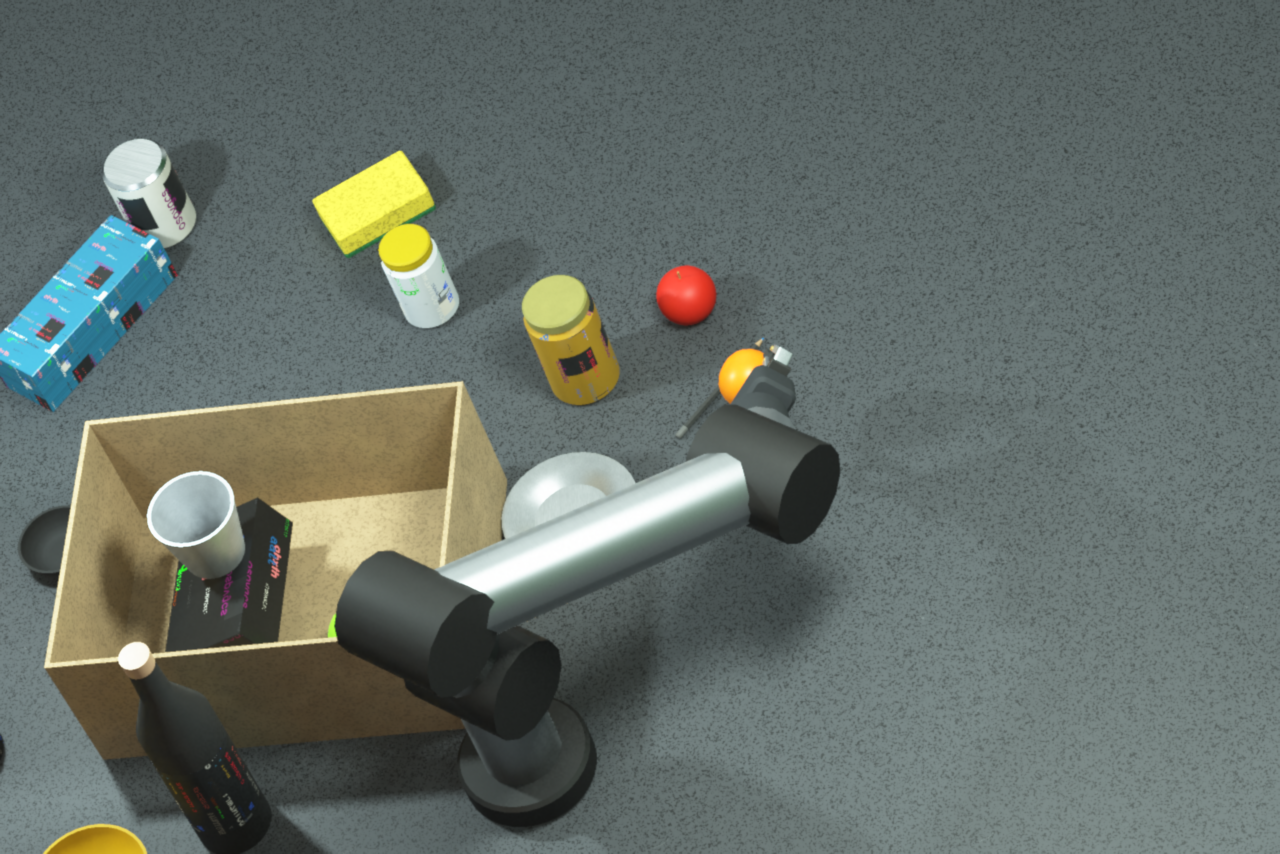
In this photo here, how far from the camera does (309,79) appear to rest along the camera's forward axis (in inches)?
182.77

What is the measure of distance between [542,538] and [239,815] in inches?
18.15

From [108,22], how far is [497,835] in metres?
1.275

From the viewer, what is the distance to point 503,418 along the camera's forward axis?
4280mm

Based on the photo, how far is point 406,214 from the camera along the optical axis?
14.635ft

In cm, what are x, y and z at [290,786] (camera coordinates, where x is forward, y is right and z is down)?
(406.4, -34.6, 35.5)

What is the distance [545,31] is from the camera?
15.088 feet

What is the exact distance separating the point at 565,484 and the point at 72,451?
56.6 centimetres

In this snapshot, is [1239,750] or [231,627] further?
[231,627]

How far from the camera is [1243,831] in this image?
3778mm

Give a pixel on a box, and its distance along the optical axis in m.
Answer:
[83, 312], 4.421 m

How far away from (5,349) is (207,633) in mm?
492

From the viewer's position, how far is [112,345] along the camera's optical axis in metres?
4.468

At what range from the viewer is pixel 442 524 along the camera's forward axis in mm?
4211

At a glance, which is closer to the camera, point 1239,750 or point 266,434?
point 1239,750

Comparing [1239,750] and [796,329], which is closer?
[1239,750]

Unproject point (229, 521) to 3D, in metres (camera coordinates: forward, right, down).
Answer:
(4.068, -0.406, 0.094)

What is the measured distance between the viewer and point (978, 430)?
13.529 ft
